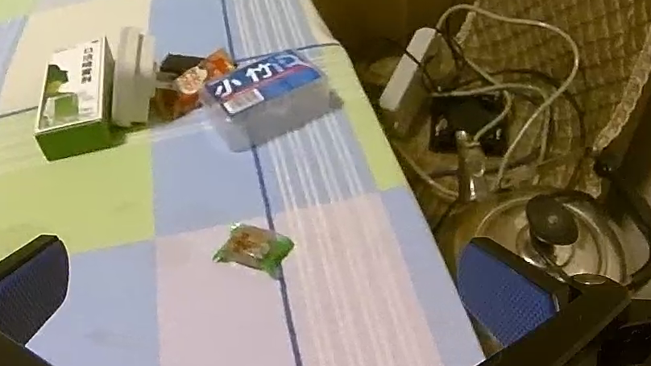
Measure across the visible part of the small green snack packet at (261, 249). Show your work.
Actual size ≈ 4.0 cm
Endpoints: (225, 241), (287, 256)
Size in pixels = √((287 − 225)² + (256 − 241)²) = 64 px
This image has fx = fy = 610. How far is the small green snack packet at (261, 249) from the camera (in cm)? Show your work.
Distance from the camera = focal length × actual size / size in pixels = 610 × 4.0 / 64 = 38.1 cm
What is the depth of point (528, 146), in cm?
81.9
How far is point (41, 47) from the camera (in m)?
0.59
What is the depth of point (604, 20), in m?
0.68
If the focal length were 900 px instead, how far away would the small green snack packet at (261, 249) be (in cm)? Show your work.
Distance from the camera = focal length × actual size / size in pixels = 900 × 4.0 / 64 = 56.2 cm
